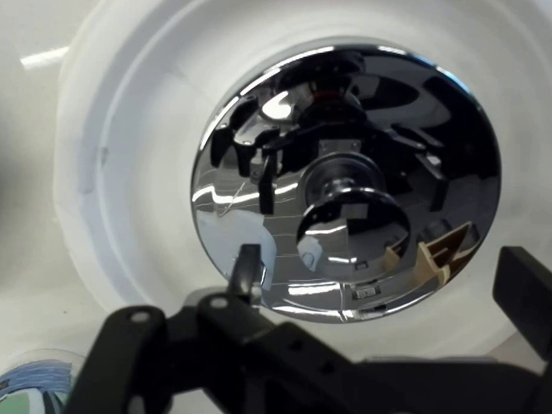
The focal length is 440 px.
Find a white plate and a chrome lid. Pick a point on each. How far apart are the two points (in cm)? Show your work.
White plate: at (165, 54), depth ≈ 15.5 cm
Chrome lid: at (348, 169), depth ≈ 18.2 cm
Gap in the image plane ≈ 7.8 cm
Depth gap = 18.2 - 15.5 = 2.7 cm
Distance = sqrt(gap in the image plane^2 + depth gap^2) = sqrt(7.8^2 + 2.7^2) = 8.3 cm
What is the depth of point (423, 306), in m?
0.23
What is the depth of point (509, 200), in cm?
19.7
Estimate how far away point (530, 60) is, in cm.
16.2
